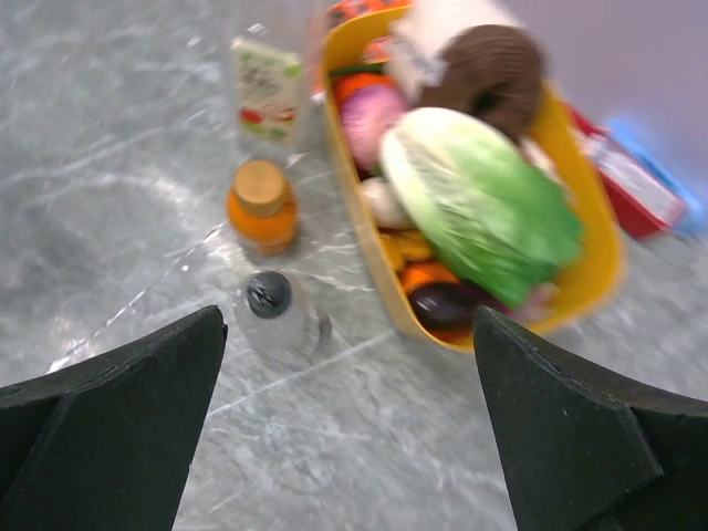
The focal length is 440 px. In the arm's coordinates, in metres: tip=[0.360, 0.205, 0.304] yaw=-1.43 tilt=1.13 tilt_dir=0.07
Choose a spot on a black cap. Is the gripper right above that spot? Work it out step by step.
Black cap: at (269, 290)
Spot straight below the gripper: (311, 353)
Offset right in the picture ≈ -0.035 m
Offset up in the picture ≈ 0.033 m
Picture right, in the arm's axes = (cos(yaw), sin(yaw)) = (cos(-1.43), sin(-1.43)) = (0.140, -0.990)
Picture up, in the arm's axes = (-sin(yaw), cos(yaw)) = (0.990, 0.140)
Move = offset right · picture right + offset up · picture up = -0.035 · (0.140, -0.990) + 0.033 · (0.990, 0.140) = (0.028, 0.039) m
New position = tip + move = (0.360, 0.205) + (0.028, 0.039) = (0.388, 0.244) m
Length of the move = √(0.028² + 0.039²) = 0.048 m
Lined up (within 0.02 m)? 0.048 ≥ 0.02, so no
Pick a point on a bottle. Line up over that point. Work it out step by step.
Bottle: at (261, 204)
Spot straight below the gripper: (311, 353)
Offset right in the picture ≈ -0.047 m
Offset up in the picture ≈ 0.106 m
Picture right, in the arm's axes = (cos(yaw), sin(yaw)) = (cos(-1.43), sin(-1.43)) = (0.140, -0.990)
Picture up, in the arm's axes = (-sin(yaw), cos(yaw)) = (0.990, 0.140)
Move = offset right · picture right + offset up · picture up = -0.047 · (0.140, -0.990) + 0.106 · (0.990, 0.140) = (0.098, 0.061) m
New position = tip + move = (0.360, 0.205) + (0.098, 0.061) = (0.458, 0.266) m
Length of the move = √(0.098² + 0.061²) = 0.115 m
Lined up before the move (within 0.02 m)? 0.115 ≥ 0.02, so no
